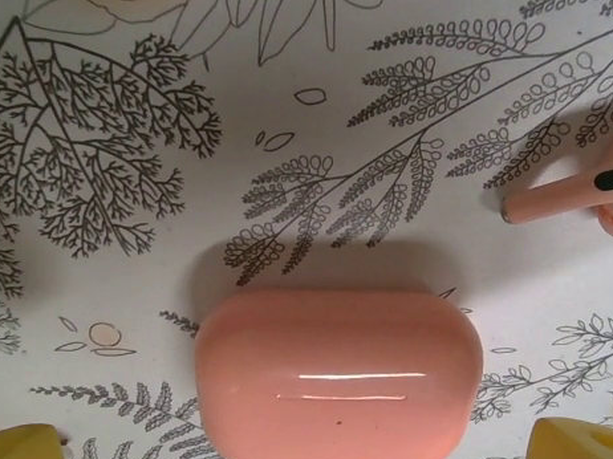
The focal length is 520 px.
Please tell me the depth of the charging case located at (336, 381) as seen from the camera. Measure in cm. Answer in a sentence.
The distance from the camera to the charging case located at (336, 381) is 9.8 centimetres.
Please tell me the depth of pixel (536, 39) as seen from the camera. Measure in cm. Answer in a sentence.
The distance from the camera to pixel (536, 39) is 9.2 centimetres.
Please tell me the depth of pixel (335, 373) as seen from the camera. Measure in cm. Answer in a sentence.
The distance from the camera to pixel (335, 373) is 9.8 centimetres.
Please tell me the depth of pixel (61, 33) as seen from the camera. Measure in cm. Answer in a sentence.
The distance from the camera to pixel (61, 33) is 8.9 centimetres.
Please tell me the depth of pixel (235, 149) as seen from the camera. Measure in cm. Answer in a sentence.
The distance from the camera to pixel (235, 149) is 9.9 centimetres.
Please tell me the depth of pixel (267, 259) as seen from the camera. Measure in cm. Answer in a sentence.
The distance from the camera to pixel (267, 259) is 11.0 centimetres.
